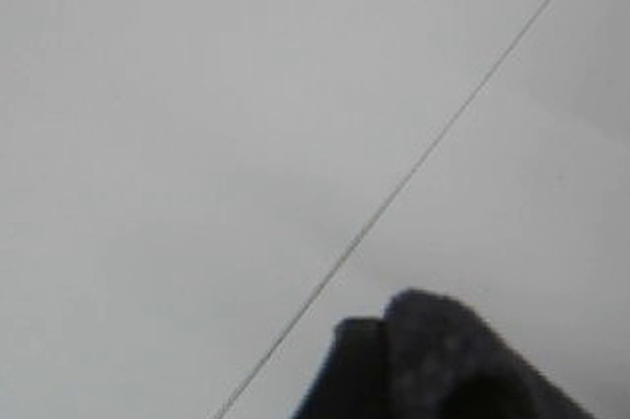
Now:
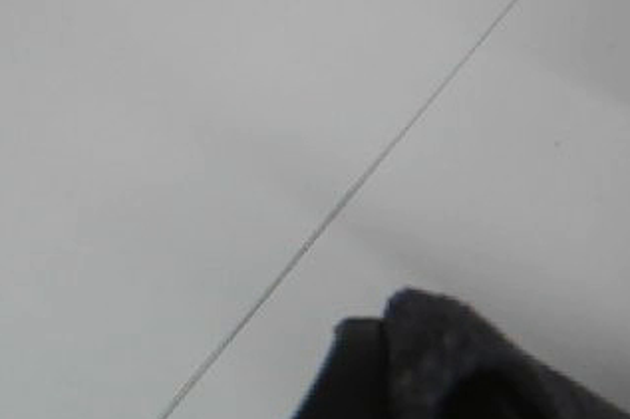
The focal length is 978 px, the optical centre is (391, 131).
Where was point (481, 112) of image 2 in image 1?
[486, 148]
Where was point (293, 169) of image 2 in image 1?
[307, 208]
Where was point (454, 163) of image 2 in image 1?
[461, 198]
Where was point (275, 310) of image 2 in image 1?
[293, 344]
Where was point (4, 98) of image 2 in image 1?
[29, 147]
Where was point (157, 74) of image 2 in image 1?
[175, 120]
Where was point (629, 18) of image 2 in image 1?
[625, 55]
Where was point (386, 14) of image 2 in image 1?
[393, 57]
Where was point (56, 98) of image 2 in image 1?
[79, 146]
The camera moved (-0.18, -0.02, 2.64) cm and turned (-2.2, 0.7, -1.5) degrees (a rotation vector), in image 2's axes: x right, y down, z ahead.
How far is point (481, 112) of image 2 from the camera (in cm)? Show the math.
Match in image 1: (486, 148)
Lens distortion: small
Corrected for the turn = (486, 148) rotated by (2.2, -0.7, 1.5) degrees = (474, 113)
Disparity in x = 474 - 481 = -7 px, too small to triangulate
Depth ~ 59.9 cm
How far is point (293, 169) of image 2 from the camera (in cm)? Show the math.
Match in image 1: (307, 208)
Lens distortion: small
Corrected for the turn = (307, 208) rotated by (2.2, -0.7, 1.5) degrees = (294, 168)
Disparity in x = 294 - 293 = 1 px, too small to triangulate
Depth ~ 61.1 cm
